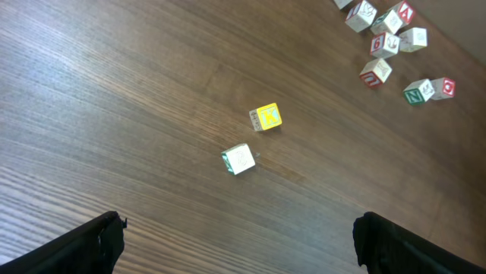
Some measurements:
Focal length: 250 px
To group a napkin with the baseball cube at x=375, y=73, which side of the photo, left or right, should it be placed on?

Right.

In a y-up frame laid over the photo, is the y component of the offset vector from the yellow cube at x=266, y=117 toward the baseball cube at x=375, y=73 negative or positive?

Positive.

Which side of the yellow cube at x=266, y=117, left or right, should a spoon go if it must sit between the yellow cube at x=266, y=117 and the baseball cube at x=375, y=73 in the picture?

Right.

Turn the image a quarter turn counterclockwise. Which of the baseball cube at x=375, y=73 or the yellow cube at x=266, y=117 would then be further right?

The yellow cube.

